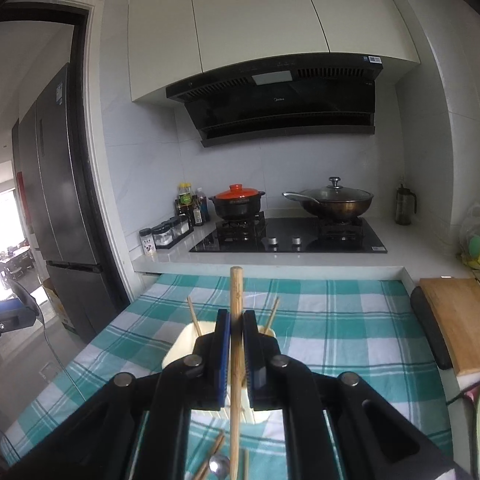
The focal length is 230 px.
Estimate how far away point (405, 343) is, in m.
0.373
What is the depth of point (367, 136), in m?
0.888
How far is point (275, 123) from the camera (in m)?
0.944
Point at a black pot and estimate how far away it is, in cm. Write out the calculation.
Location: (233, 209)
Endpoints: (214, 209), (260, 204)
Size in the image = sqrt((260 - 214)**2 + (209 - 204)**2) = 46 px
Physical size ~ 20.1 cm
Distance = focal length * physical size / size in the image = 230 * 20.1 / 46 = 100.5 cm
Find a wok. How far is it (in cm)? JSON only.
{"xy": [335, 202], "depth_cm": 72.4}
